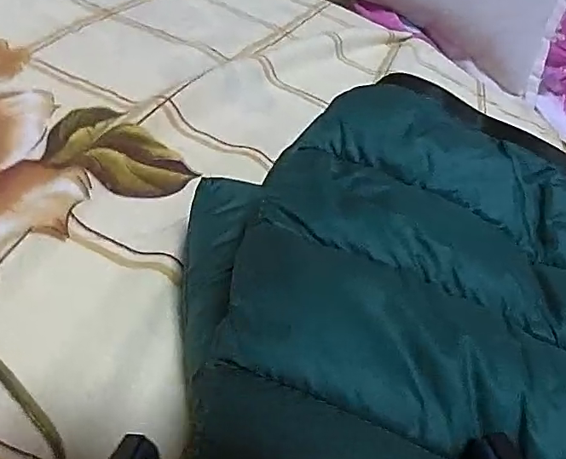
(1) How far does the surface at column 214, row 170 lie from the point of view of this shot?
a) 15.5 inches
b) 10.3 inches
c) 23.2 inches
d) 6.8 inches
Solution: b)
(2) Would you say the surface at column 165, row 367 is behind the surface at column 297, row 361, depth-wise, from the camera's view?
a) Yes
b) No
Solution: a)
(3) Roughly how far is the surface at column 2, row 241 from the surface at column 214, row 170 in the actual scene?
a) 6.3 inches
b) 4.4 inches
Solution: b)
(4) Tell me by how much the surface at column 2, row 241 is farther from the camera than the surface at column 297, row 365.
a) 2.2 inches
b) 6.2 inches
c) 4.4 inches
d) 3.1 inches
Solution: d)
